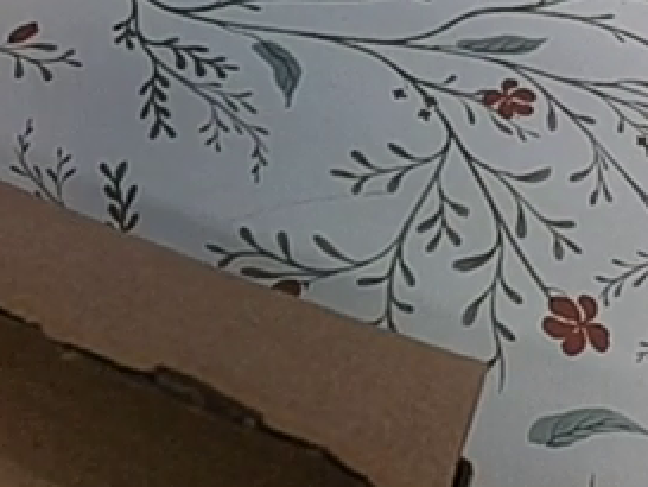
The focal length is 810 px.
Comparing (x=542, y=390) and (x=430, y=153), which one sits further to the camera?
(x=430, y=153)

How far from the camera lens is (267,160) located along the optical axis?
23.2 centimetres

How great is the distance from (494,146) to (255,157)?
70mm

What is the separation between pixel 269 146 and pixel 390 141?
0.04 meters

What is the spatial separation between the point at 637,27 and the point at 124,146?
17.1 cm

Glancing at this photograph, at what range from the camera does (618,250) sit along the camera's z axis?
8.47 inches

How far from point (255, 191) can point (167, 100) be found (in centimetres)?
4.3

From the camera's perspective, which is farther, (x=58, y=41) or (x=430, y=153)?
(x=58, y=41)

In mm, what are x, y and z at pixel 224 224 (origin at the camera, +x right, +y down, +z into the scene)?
(-28, -5, 223)

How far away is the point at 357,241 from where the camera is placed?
0.22m

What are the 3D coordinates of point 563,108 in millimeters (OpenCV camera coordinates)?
(73, -41, 237)

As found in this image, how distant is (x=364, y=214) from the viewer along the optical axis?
22.3 centimetres

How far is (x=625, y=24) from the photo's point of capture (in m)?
0.25

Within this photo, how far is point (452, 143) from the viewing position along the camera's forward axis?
0.23m

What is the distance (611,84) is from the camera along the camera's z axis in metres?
0.24

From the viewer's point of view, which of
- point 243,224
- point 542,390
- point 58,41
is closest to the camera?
point 542,390

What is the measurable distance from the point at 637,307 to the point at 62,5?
209 millimetres

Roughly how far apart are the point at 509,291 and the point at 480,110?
59 millimetres

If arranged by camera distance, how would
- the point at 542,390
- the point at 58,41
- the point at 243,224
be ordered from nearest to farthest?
1. the point at 542,390
2. the point at 243,224
3. the point at 58,41

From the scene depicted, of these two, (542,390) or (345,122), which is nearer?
(542,390)

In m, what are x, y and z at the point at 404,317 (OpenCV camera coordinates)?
(0.021, 0.019, 0.210)

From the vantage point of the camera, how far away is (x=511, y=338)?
206 millimetres

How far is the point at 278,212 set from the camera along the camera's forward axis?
225mm
